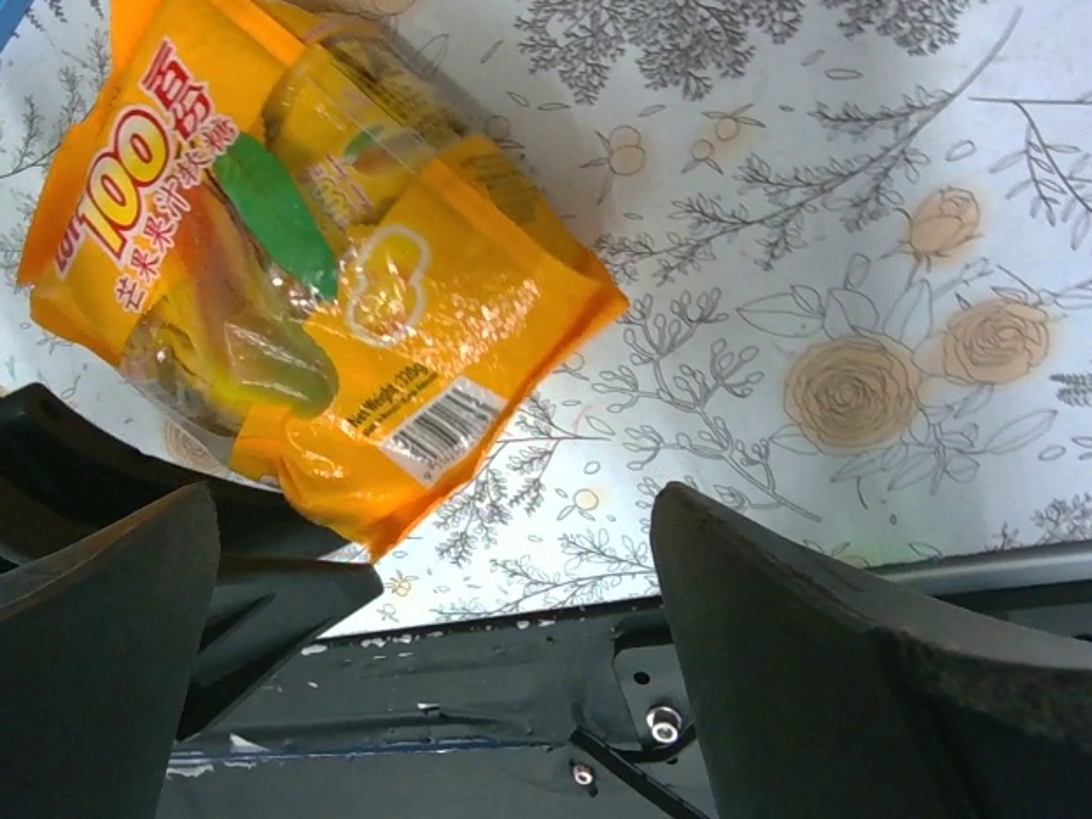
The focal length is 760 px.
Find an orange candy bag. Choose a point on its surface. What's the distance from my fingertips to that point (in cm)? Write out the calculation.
Where the fingertips would meet: pixel (433, 500), depth ≈ 14.9 cm
Orange candy bag: pixel (298, 251), depth ≈ 21.1 cm
Ahead = object depth − fingertip depth = 21.1 − 14.9 = 6.2 cm
Right of the fingertips ≈ -3.8 cm
Down from the fingertips ≈ -6.2 cm
Straight-line distance = √(ahead² + right² + down²) = √(6.2² + (-3.8)² + (-6.2)²) = 9.6 cm
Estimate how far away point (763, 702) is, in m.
0.099
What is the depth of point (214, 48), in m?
0.200
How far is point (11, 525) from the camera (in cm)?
19.0
